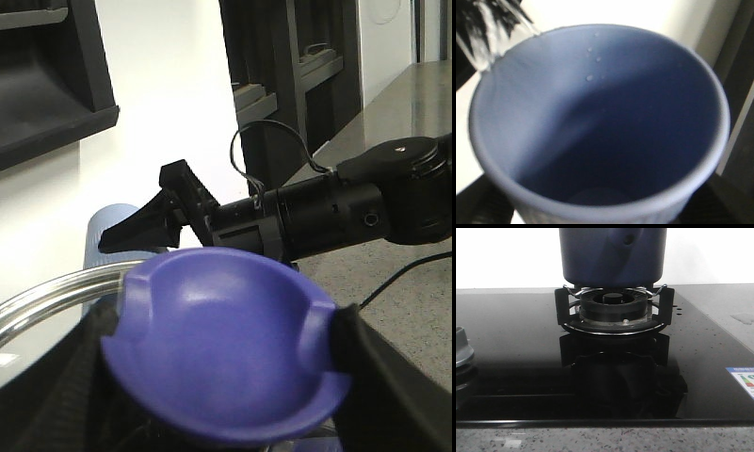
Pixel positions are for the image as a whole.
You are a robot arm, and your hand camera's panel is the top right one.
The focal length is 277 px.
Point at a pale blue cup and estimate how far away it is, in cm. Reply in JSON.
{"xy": [598, 132], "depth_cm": 16.2}
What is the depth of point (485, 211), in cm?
7.9
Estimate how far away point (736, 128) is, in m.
0.281
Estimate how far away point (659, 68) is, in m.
0.129
